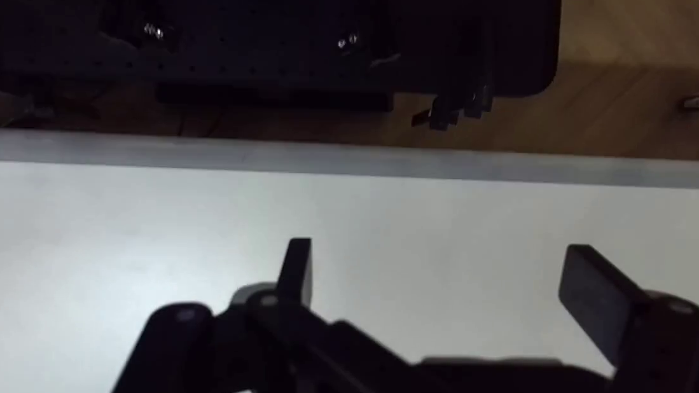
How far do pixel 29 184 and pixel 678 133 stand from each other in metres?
1.708

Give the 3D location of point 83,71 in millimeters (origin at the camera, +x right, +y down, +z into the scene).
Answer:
(-282, -133, 501)

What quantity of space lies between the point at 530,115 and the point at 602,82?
25.3cm

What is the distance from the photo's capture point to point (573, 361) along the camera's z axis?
0.585 meters

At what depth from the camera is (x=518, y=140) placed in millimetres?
1429

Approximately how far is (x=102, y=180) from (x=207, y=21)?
0.673 ft

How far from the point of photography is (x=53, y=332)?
0.515 meters

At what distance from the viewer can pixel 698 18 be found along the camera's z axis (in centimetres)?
146.2

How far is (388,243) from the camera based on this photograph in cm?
54.5

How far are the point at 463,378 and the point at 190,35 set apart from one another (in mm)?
505

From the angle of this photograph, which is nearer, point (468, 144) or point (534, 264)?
point (534, 264)

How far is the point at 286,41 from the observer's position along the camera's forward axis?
51.8cm

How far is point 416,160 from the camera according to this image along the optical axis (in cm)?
55.0

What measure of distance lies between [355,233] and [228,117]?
2.791ft

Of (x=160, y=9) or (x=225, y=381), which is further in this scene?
(x=160, y=9)

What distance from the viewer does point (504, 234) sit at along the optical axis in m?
0.559

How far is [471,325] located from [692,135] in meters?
1.366

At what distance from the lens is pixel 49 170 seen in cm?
50.0

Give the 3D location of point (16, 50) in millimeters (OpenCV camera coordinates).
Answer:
(-346, -152, 492)

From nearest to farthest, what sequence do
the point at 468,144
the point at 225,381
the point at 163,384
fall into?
the point at 163,384, the point at 225,381, the point at 468,144

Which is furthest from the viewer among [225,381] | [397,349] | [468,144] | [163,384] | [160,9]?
[468,144]

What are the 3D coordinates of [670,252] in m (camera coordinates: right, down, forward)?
(0.407, 0.071, 0.588)

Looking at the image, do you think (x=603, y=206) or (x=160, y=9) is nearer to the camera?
(x=160, y=9)
